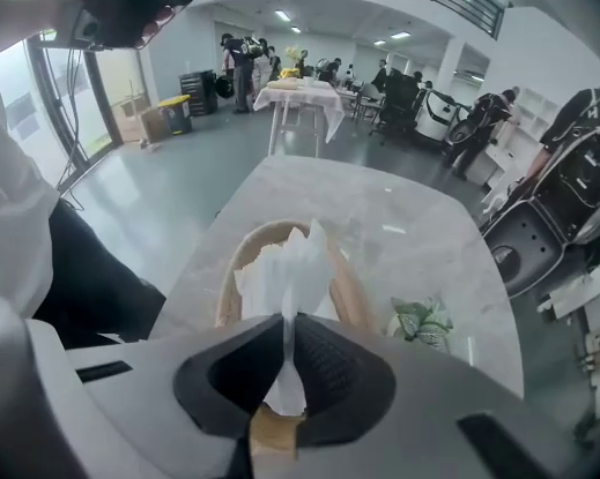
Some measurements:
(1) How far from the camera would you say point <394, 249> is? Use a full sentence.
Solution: In camera coordinates, point <394, 249> has a depth of 30.4 centimeters.
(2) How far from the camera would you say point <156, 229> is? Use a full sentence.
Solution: In camera coordinates, point <156, 229> has a depth of 108.6 centimeters.
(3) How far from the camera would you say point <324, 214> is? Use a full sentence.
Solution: In camera coordinates, point <324, 214> has a depth of 33.2 centimeters.
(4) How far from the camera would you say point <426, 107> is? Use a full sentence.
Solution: In camera coordinates, point <426, 107> has a depth of 215.3 centimeters.
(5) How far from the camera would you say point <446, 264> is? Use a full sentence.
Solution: In camera coordinates, point <446, 264> has a depth of 29.7 centimeters.
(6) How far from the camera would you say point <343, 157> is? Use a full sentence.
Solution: In camera coordinates, point <343, 157> has a depth of 203.5 centimeters.
